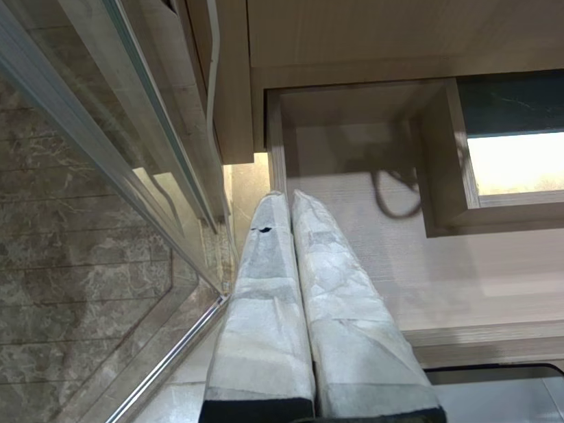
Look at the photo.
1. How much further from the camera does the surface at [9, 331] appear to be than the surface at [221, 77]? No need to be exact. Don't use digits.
Thirty-one centimetres.
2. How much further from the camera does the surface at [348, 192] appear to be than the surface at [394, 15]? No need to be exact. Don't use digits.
Twenty-six centimetres.
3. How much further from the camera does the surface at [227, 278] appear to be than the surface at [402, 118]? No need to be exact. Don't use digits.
Thirteen centimetres.
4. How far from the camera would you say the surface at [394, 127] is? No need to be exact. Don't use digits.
Seventy-six centimetres.
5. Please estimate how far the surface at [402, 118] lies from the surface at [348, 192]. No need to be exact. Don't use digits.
Fifteen centimetres.
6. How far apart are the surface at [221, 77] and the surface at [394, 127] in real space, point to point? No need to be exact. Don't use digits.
Thirty-four centimetres.
